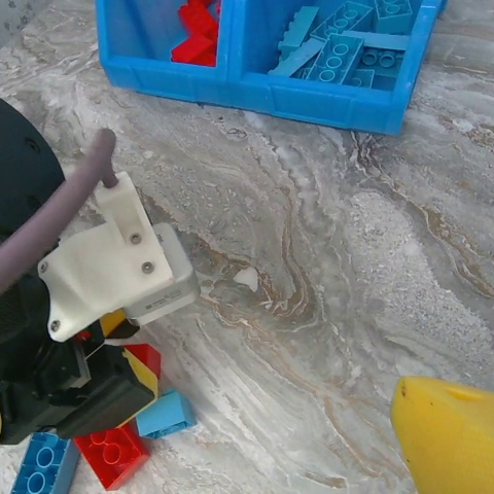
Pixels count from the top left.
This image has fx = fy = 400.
Which way does the light blue plastic brick at (50, 458) need to move relative to the camera to reach the plain light blue lego at (305, 21), farther or closer?
=> farther
Is the small blue brick at (373, 40) farther than 90 cm from the gripper's fingertips by straight-line distance? Write 1 for yes and 0 for no.
=> 0
in this photo, which way does the small blue brick at (373, 40) have to slide to end up at the light blue plastic brick at (50, 458): right or left?
=> left
In the image, is the light blue plastic brick at (50, 458) up or down from the plain light blue lego at (305, 21)?
=> down
left or right: which way does the plain light blue lego at (305, 21) go to reach the light blue plastic brick at (50, 458)?
=> left
